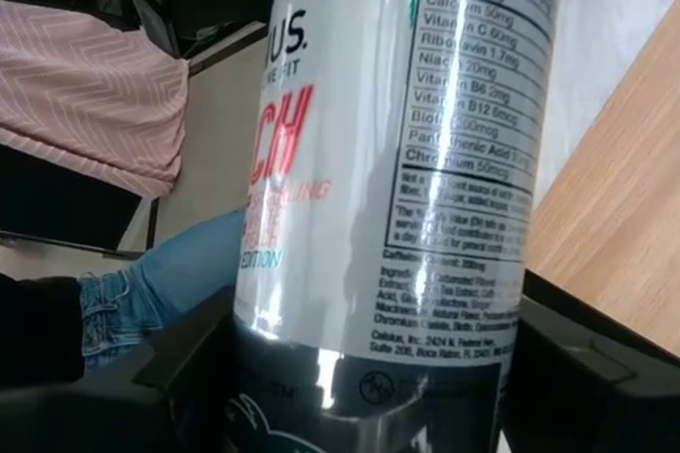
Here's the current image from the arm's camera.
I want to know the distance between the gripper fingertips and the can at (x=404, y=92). About 5.8 cm straight-line.
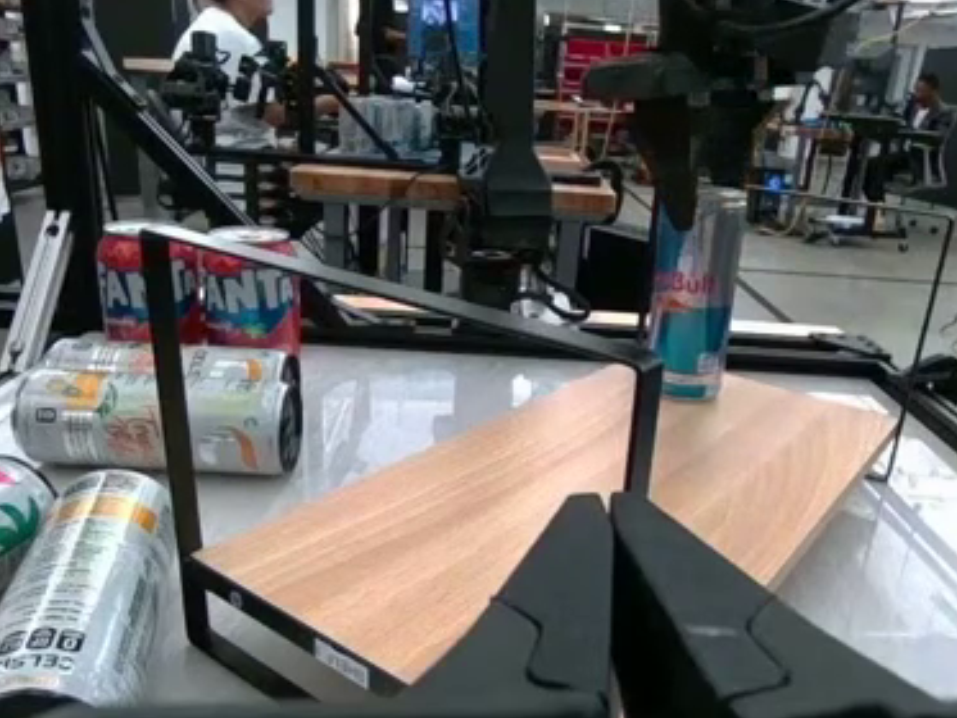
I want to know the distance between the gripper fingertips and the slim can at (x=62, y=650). About 23.7 cm straight-line.
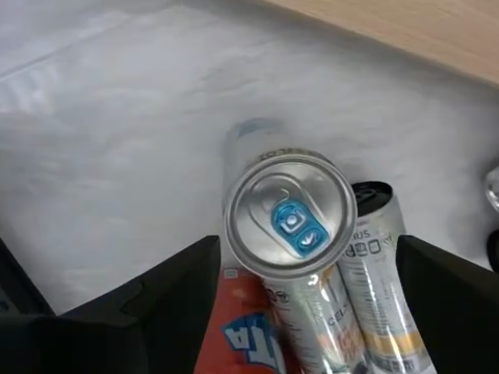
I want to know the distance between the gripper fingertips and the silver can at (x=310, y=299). About 13.8 cm straight-line.
